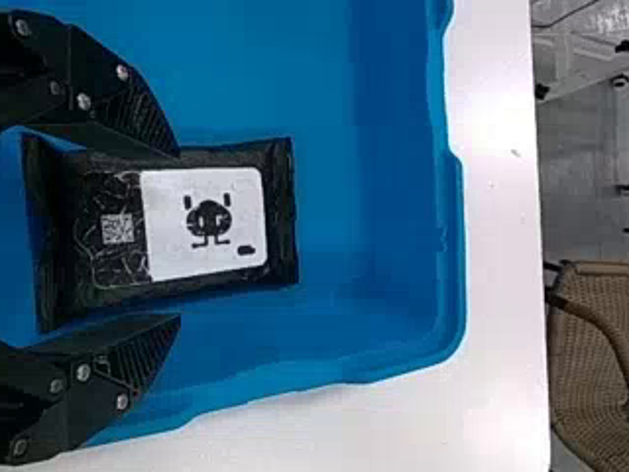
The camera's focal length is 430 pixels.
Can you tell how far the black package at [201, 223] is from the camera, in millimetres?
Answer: 226
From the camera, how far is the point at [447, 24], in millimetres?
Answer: 257
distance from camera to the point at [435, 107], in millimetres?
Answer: 255
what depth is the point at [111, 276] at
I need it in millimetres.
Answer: 205
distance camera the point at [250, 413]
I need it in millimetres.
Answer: 273
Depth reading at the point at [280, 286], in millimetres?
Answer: 269
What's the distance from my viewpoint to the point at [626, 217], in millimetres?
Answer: 1829
